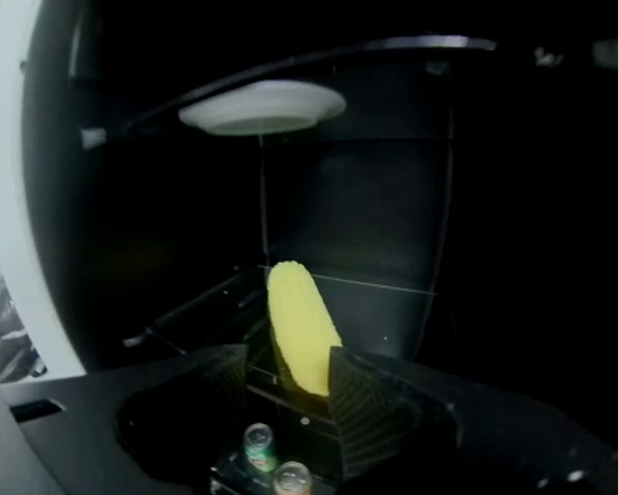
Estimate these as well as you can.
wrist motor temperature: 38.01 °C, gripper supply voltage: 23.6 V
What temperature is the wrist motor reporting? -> The wrist motor is reporting 38.01 °C.
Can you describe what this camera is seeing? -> The view looks into a dark, black-walled space, with a pale round dish-like object near the top and something long and yellow near the middle. Black gripper jaws reach in from below, and two small can-shaped objects sit at the bottom edge. A curved white edge runs down the left side.
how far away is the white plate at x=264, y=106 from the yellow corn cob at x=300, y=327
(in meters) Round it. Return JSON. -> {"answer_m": 0.18}
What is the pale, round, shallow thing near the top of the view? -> It looks like a white plate.
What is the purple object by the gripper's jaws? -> It's yellow, not purple.
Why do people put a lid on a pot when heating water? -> A lid keeps heat and steam in, so the water boils sooner.
